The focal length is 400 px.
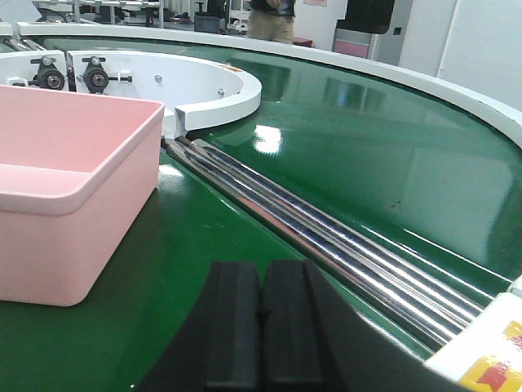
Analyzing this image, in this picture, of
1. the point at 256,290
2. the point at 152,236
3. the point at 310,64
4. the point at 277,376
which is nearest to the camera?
the point at 277,376

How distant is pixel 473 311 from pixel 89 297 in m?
0.321

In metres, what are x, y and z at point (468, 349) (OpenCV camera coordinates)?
(0.143, 0.115, 0.278)

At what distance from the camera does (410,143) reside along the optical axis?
2.408 ft

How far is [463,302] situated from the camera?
1.188ft

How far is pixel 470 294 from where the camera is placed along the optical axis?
1.222 ft

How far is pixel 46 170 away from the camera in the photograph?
0.488 m

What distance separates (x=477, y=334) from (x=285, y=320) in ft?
0.867

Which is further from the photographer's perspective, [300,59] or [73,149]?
[300,59]

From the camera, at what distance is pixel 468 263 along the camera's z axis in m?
0.413

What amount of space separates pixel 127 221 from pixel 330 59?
3.851 feet

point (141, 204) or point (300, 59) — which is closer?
point (141, 204)

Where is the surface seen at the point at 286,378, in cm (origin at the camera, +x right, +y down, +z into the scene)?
(0.5, 3.6, 7.4)

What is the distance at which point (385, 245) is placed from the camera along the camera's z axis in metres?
0.429

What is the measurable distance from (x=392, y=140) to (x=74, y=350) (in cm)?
62.4

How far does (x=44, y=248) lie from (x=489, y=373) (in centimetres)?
30.1

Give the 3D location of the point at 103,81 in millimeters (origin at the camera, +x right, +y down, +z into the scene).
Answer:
(-400, -258, 1034)

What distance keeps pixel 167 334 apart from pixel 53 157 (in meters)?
0.299

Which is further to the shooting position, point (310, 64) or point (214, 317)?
point (310, 64)

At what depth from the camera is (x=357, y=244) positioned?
16.84 inches

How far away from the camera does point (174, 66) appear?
1.065 meters

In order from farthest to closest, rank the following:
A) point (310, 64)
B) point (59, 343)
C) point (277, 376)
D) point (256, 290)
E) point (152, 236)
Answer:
1. point (310, 64)
2. point (152, 236)
3. point (59, 343)
4. point (256, 290)
5. point (277, 376)

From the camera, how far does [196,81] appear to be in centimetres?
105.2
